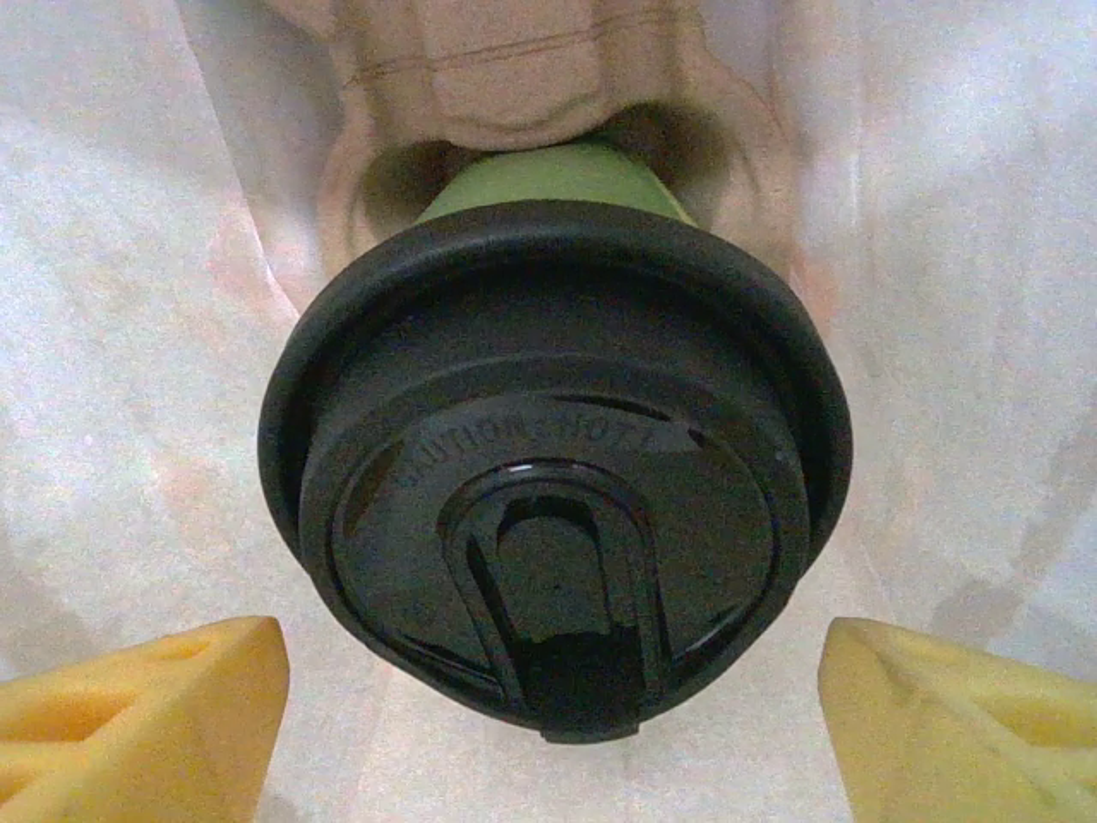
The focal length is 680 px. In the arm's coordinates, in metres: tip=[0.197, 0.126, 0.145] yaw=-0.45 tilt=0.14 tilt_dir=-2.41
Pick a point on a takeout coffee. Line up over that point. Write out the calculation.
Takeout coffee: at (559, 498)
Where the gripper would land: (558, 606)
Offset right in the image ≈ 0.000 m
Offset up in the image ≈ 0.022 m
Image right, in the arm's axes = (cos(yaw), sin(yaw)) = (cos(-0.45), sin(-0.45)) = (0.900, -0.435)
Image up, in the arm's axes = (-sin(yaw), cos(yaw)) = (0.435, 0.900)
Move = offset right × image right + offset up × image up = 0.000 × (0.900, -0.435) + 0.022 × (0.435, 0.900) = (0.010, 0.020) m
Target = tip + move = (0.197, 0.126) + (0.010, 0.020) = (0.207, 0.146) m
Length of the move = √(0.010² + 0.020²) = 0.022 m
Lined up before moving (within 0.02 m)? 0.022 ≥ 0.02, so no
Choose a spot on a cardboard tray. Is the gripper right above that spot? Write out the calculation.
Cardboard tray: at (497, 69)
Where the gripper would land: (558, 606)
Offset right in the image ≈ -0.017 m
Offset up in the image ≈ 0.062 m
Image right, in the arm's axes = (cos(yaw), sin(yaw)) = (cos(-0.45), sin(-0.45)) = (0.900, -0.435)
Image up, in the arm's axes = (-sin(yaw), cos(yaw)) = (0.435, 0.900)
Move = offset right × image right + offset up × image up = -0.017 × (0.900, -0.435) + 0.062 × (0.435, 0.900) = (0.012, 0.063) m
Target = tip + move = (0.197, 0.126) + (0.012, 0.063) = (0.209, 0.189) m
Length of the move = √(0.012² + 0.063²) = 0.064 m
Lined up (within 0.02 m)? 0.064 ≥ 0.02, so no
